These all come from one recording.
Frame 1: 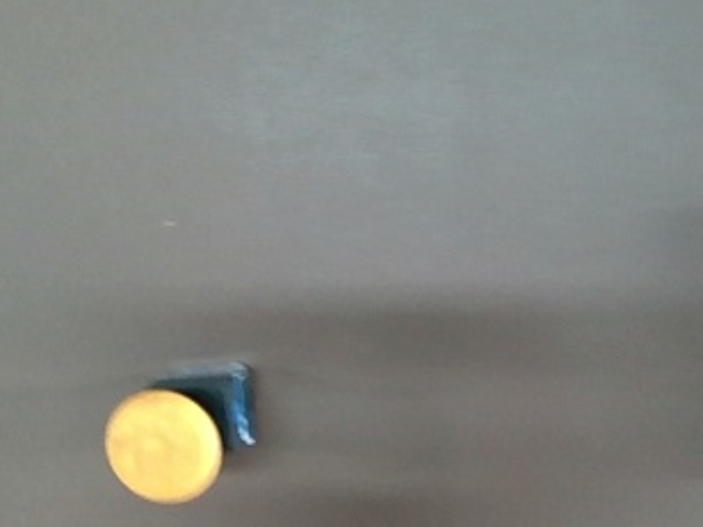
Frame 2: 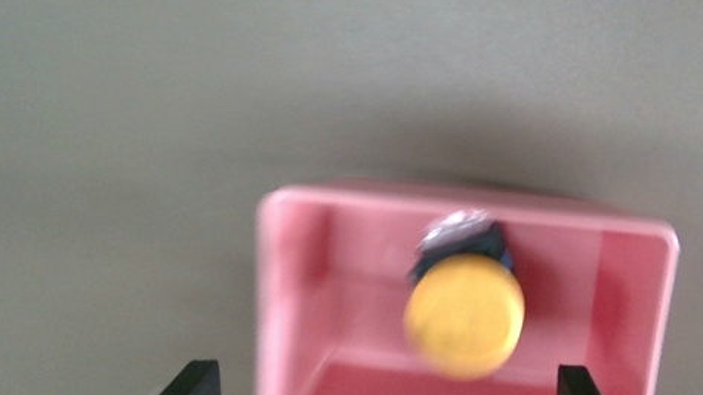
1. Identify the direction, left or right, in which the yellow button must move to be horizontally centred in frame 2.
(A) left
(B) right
A
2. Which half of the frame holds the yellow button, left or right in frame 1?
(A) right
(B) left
B
